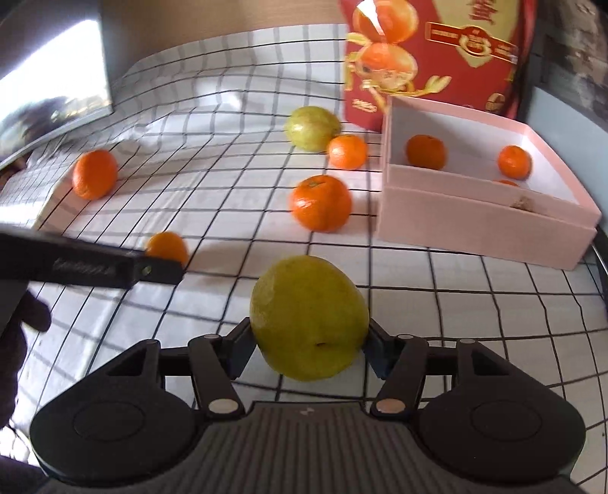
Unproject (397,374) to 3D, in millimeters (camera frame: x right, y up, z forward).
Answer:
(24, -31, 67)

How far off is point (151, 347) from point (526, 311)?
0.745ft

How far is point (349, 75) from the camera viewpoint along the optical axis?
345 mm

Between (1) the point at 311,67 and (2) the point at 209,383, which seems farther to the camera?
(1) the point at 311,67

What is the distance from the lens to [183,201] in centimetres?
28.1

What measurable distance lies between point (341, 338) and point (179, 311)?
134mm

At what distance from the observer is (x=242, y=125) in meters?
0.395

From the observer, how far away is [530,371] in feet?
0.426

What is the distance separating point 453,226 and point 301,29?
387mm

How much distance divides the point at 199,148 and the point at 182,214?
17.0cm

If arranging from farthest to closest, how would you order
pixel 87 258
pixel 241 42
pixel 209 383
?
pixel 241 42 > pixel 87 258 > pixel 209 383

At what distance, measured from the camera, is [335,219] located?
212mm

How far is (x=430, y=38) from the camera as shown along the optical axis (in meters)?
0.239

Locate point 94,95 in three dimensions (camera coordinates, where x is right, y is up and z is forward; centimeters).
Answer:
(-35.7, 26.9, 31.8)

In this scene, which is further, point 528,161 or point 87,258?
point 528,161

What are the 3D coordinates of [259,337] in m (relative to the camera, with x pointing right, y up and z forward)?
(-0.019, -0.032, 0.108)

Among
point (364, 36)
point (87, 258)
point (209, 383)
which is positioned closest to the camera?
point (209, 383)

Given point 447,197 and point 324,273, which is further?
point 447,197

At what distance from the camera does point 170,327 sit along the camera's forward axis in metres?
0.176

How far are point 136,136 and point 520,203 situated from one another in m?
0.551

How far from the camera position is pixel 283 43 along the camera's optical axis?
14.35 inches

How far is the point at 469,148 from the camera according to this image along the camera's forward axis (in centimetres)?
30.3
